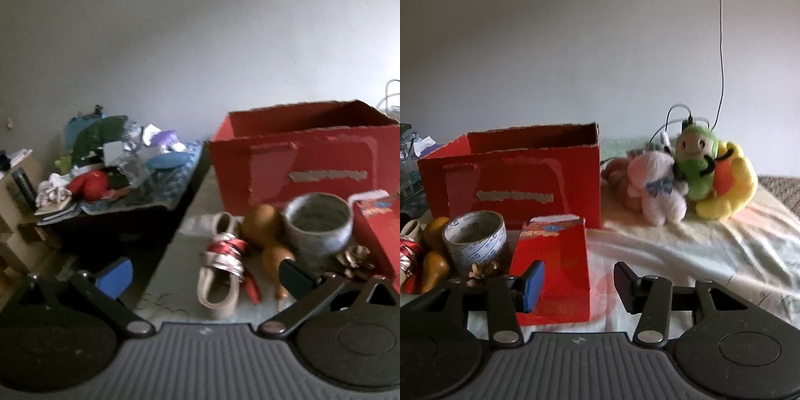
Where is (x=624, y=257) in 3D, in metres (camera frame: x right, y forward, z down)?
(0.034, 0.327, 0.077)

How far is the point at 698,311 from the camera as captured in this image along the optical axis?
0.070 meters

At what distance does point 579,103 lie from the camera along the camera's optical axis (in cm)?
83.9

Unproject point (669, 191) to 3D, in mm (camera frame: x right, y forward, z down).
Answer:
(112, 388, -13)

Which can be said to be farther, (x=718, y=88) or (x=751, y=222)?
(x=718, y=88)

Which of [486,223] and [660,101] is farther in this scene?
[660,101]

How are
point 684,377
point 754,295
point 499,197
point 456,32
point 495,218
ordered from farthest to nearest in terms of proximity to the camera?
point 456,32, point 499,197, point 495,218, point 754,295, point 684,377

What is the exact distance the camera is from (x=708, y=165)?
0.389 m

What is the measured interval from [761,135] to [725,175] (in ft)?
2.406

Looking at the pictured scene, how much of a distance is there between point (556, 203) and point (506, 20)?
78.8cm

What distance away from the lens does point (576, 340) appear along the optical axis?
55mm

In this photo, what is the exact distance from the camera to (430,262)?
0.244 m

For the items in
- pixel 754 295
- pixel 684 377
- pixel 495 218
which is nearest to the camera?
pixel 684 377

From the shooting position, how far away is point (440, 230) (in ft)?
0.910

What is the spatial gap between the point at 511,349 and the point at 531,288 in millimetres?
46

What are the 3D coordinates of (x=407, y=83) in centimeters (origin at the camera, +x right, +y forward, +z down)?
(-82.0, 73.5, -52.1)

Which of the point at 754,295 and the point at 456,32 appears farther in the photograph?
the point at 456,32

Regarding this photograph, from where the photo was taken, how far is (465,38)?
2.264ft

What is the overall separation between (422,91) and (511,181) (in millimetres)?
864

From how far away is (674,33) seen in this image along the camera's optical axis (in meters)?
0.721

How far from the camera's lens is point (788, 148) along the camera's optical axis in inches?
35.69

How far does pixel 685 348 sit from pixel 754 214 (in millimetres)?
465

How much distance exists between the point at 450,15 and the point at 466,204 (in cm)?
88.1
